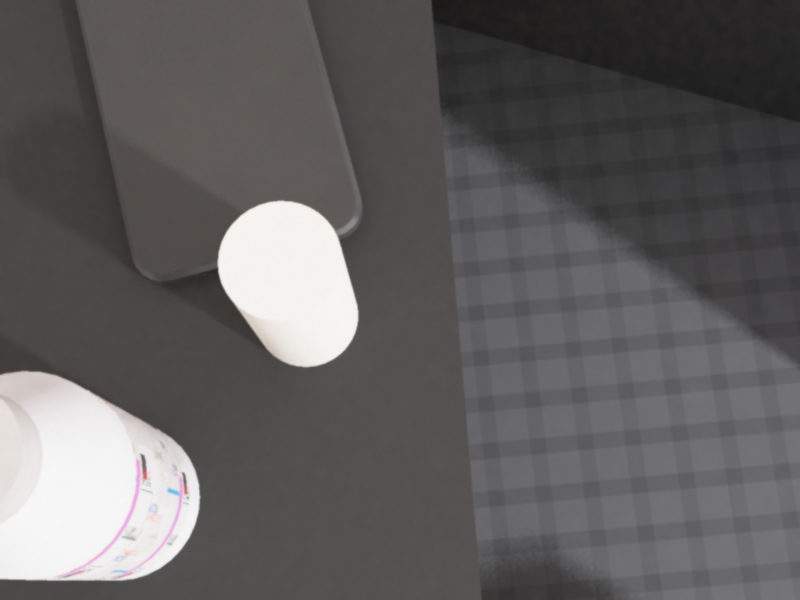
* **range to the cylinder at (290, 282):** 12.2in
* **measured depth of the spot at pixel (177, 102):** 15.3in
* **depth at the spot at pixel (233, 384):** 14.7in
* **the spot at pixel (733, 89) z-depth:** 23.6in
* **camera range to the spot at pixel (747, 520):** 22.3in
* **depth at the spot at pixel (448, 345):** 14.7in
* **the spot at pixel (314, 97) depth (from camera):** 15.2in
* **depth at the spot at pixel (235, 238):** 12.4in
